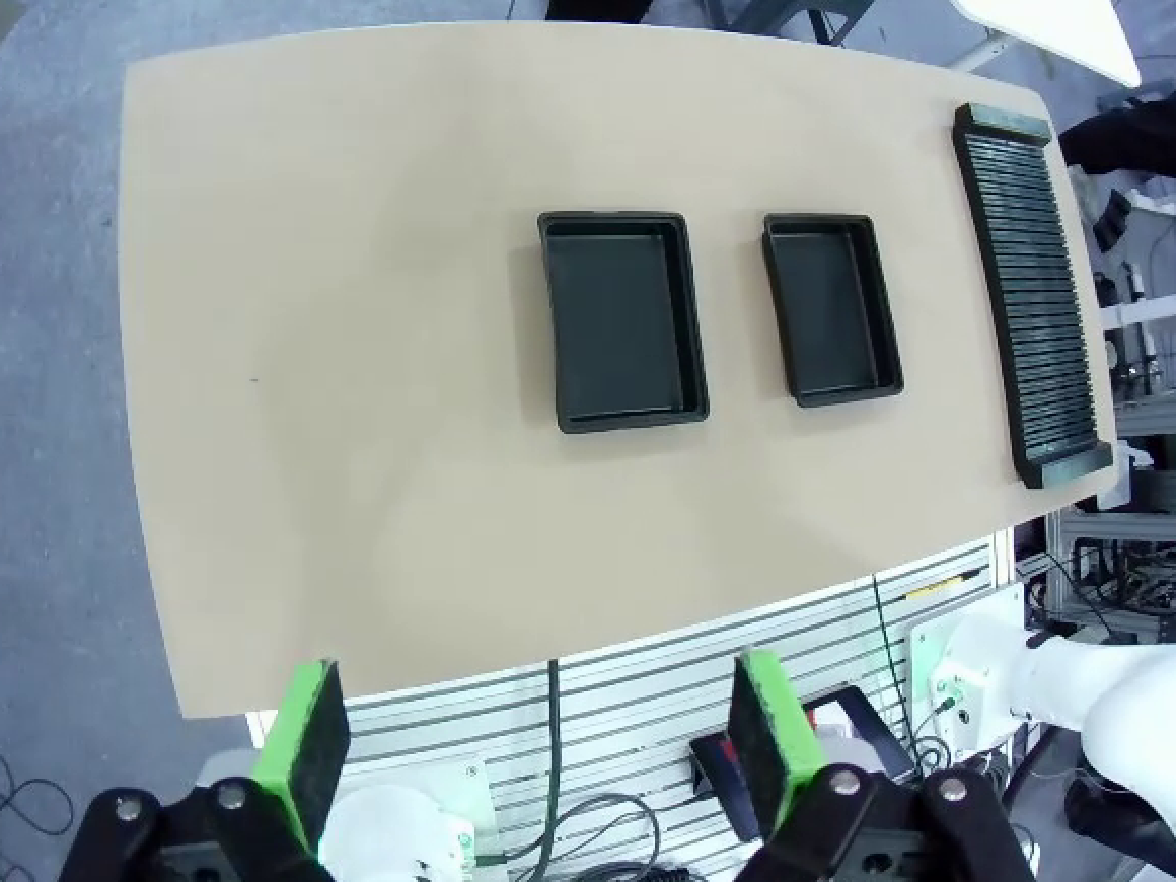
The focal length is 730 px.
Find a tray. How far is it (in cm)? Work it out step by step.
Pixel: (629, 361)
Edges: (554, 324), (695, 310)
Apparent size = sqrt((695 - 554)^2 + (324 - 310)^2) = 142 px
True size: about 12.8 cm
Distance from the camera = focal length * true size / apparent size = 730 * 12.8 / 142 = 65.8 cm
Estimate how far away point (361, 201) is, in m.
0.593
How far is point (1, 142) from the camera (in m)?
1.233
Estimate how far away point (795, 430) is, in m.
0.687
